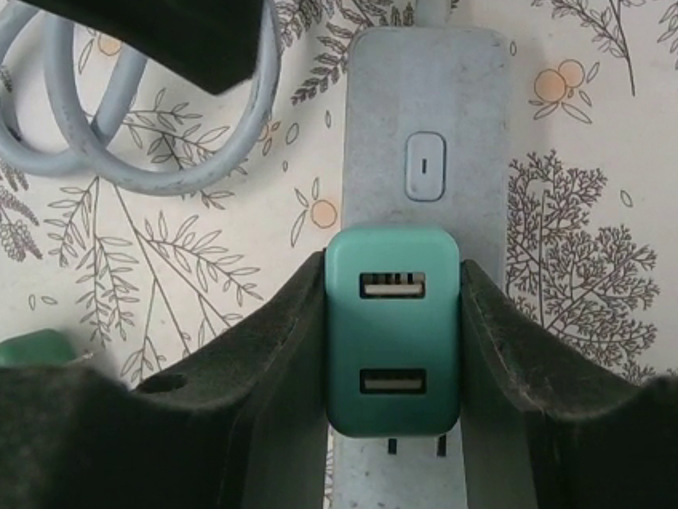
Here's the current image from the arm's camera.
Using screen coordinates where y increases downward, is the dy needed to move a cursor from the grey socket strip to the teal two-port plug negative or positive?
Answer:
positive
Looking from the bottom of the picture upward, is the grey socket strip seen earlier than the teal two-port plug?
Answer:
no
